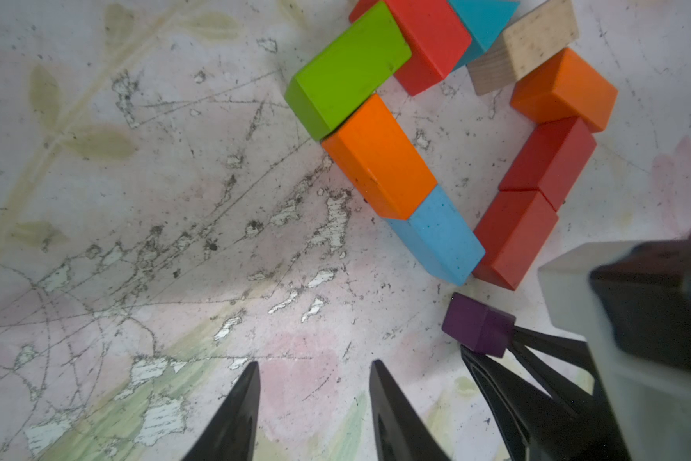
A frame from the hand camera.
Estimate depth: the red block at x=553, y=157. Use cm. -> 17.7
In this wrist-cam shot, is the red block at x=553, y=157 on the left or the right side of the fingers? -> right
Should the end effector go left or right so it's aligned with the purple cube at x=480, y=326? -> right
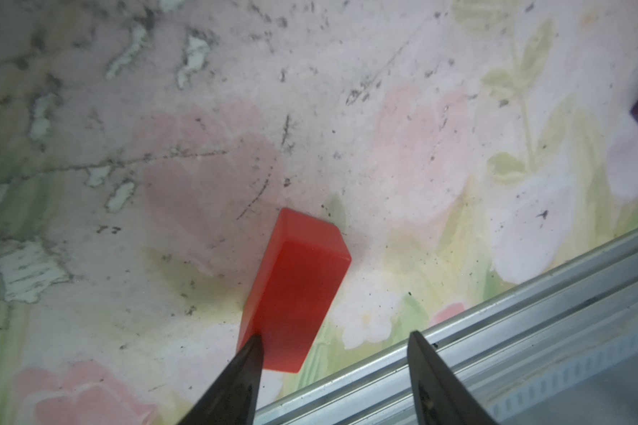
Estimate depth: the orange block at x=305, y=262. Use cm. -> 8.8
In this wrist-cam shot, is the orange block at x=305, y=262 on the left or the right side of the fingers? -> left
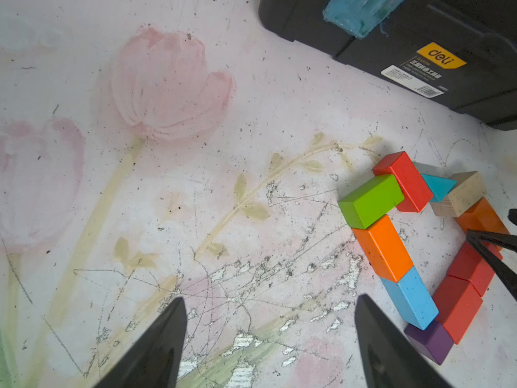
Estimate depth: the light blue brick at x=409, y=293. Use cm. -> 25.6
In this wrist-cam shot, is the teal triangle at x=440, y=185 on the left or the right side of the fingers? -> right
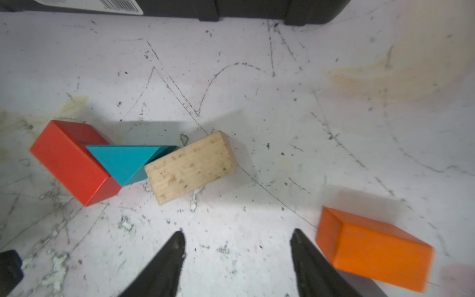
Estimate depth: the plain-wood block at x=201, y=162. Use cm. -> 11.6
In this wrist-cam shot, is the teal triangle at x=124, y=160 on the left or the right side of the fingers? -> left
